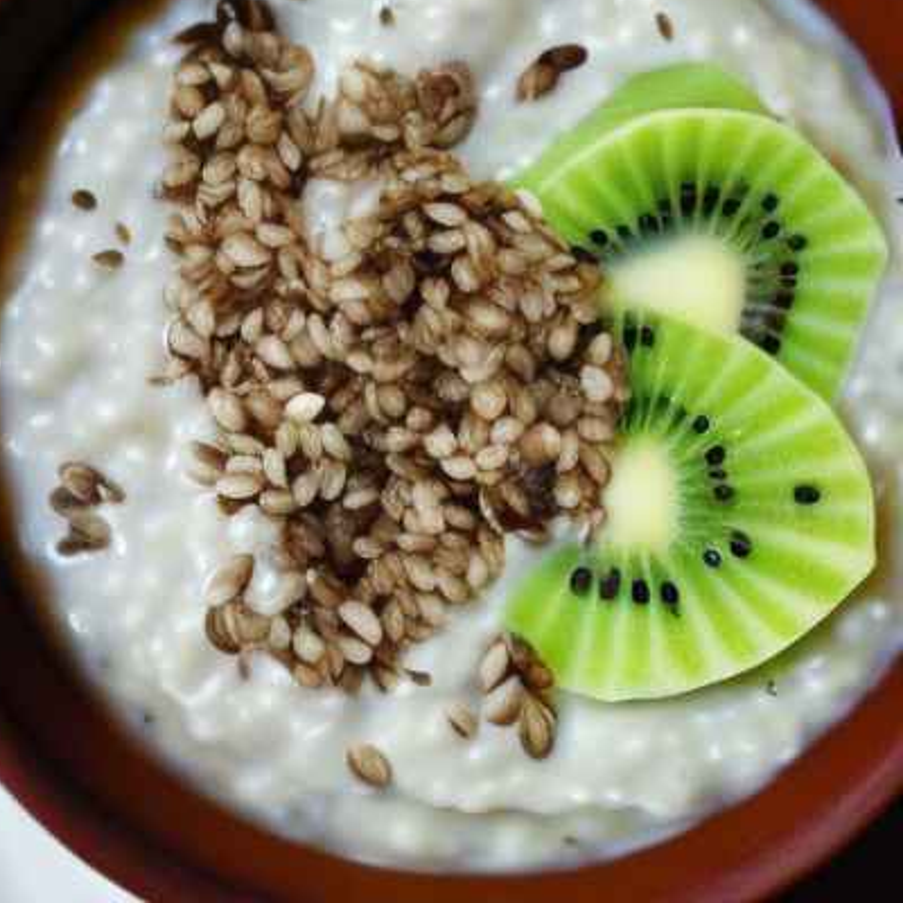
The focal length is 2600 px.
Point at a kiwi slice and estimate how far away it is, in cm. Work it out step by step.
Position in the image: (705, 524)
Edges: (601, 696), (786, 371)
Size in pixels = sqrt((786 - 601)^2 + (696 - 371)^2) = 374 px
Physical size: about 4.3 cm
Depth = focal length * physical size / size in pixels = 2600 * 4.3 / 374 = 29.9 cm
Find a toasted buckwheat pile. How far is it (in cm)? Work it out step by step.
Position in the image: (371, 353)
Edges: (262, 1), (425, 678)
Size in pixels = sqrt((425 - 262)^2 + (678 - 1)^2) = 696 px
Physical size: about 7.9 cm
Depth = focal length * physical size / size in pixels = 2600 * 7.9 / 696 = 29.5 cm
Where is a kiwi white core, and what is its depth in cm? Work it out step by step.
Position in the image: (685, 281)
Edges: (610, 269), (746, 292)
Size in pixels = sqrt((746 - 610)^2 + (292 - 269)^2) = 138 px
Physical size: about 1.6 cm
Depth = focal length * physical size / size in pixels = 2600 * 1.6 / 138 = 30.1 cm
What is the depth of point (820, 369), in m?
0.30
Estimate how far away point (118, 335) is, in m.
0.30
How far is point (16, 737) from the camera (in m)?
0.29
